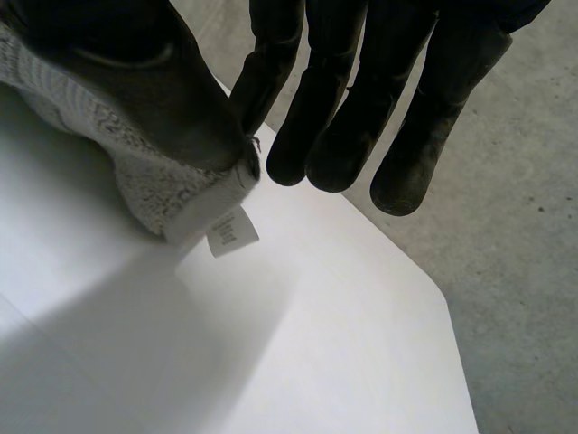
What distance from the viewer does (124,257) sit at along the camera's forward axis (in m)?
0.21

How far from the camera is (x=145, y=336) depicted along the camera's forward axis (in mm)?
190

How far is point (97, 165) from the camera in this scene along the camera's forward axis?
24.9 cm

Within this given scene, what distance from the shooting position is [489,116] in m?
0.56

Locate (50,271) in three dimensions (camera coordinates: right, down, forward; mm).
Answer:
(-119, 29, 178)

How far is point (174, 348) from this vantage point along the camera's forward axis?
0.20m

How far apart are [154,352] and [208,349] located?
0.03 metres

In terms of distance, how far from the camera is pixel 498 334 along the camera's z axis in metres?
0.65

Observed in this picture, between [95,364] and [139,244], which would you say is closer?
[95,364]

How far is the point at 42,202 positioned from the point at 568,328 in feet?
2.56

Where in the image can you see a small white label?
(229, 232)

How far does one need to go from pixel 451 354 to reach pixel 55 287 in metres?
0.47

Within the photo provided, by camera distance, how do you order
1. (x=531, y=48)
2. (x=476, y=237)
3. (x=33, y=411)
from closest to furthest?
1. (x=33, y=411)
2. (x=531, y=48)
3. (x=476, y=237)

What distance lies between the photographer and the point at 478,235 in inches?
24.14

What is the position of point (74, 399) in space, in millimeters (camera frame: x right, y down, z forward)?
(-90, 79, 150)

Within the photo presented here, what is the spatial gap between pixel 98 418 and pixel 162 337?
0.05m

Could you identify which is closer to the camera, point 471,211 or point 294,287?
point 294,287

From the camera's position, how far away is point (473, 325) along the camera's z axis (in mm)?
660
